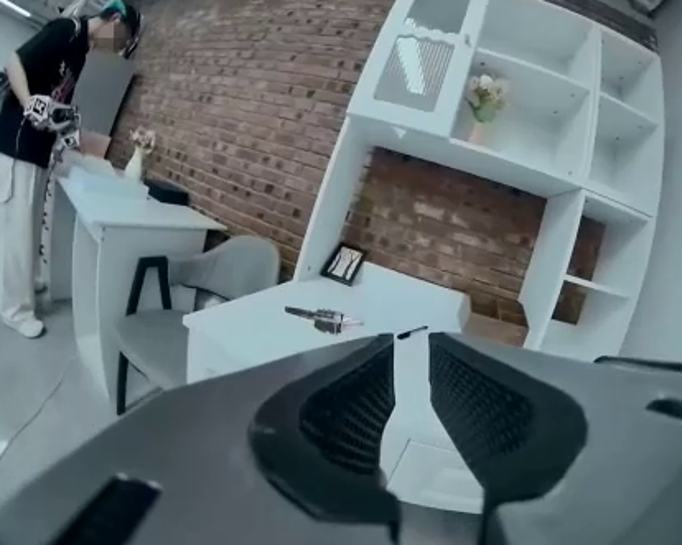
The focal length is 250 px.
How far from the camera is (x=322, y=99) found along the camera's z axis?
3.120 ft

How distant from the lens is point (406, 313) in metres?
0.747

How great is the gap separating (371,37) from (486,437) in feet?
4.429

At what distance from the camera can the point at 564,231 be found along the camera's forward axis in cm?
50.7

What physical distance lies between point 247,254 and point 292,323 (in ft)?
1.898

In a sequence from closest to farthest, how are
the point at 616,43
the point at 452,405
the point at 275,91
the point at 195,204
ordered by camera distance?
the point at 452,405, the point at 616,43, the point at 275,91, the point at 195,204

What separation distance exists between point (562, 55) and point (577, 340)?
1123 mm

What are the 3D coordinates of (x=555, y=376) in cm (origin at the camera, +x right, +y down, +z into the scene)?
(5.6, 3.3, 5.2)

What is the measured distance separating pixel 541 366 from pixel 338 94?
46.30 inches

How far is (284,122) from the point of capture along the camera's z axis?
3.376ft

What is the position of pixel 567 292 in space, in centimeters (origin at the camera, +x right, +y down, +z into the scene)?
(80.7, 12.0, 68.5)

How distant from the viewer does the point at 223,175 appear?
3.878 ft

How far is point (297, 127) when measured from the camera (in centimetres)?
101.0

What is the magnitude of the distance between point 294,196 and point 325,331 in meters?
0.706

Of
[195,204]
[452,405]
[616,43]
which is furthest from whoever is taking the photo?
[195,204]

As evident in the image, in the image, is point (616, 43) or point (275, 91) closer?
point (616, 43)

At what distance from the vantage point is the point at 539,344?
0.544m

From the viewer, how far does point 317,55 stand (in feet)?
3.036

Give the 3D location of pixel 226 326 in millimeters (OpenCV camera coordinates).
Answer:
(-203, 99, 455)

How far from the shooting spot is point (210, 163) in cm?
120.7

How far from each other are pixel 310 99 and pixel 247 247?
69.9 centimetres

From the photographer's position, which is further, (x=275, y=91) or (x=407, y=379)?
(x=275, y=91)

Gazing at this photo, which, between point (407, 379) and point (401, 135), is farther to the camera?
point (401, 135)
